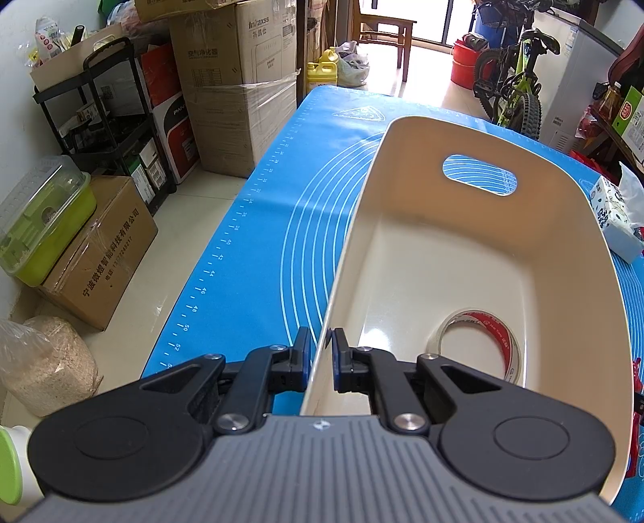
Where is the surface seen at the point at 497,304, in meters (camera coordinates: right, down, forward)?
(0.167, 0.040, 0.252)

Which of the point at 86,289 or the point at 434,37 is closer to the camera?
the point at 86,289

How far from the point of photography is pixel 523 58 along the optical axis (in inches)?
27.14

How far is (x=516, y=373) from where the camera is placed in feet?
0.681

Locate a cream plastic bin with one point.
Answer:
(354, 225)

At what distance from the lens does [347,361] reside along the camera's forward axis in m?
0.101

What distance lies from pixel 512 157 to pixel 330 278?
0.205m

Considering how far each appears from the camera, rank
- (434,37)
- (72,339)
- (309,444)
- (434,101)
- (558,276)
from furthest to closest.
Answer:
(434,37) → (434,101) → (72,339) → (558,276) → (309,444)

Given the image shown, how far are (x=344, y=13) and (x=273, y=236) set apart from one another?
1.776 metres

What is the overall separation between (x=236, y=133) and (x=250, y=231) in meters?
0.693

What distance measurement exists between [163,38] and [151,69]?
12.0 centimetres

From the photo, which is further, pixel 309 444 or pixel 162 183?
pixel 162 183

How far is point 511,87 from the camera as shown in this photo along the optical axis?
0.723 meters

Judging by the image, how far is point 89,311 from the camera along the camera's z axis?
588 millimetres

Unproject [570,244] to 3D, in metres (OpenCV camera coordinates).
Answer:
(0.223, -0.016, 0.203)

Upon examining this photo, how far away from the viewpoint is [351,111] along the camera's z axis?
0.443m

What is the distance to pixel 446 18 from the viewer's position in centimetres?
192.2

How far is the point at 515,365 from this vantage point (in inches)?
8.37

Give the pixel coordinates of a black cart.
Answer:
(108,120)
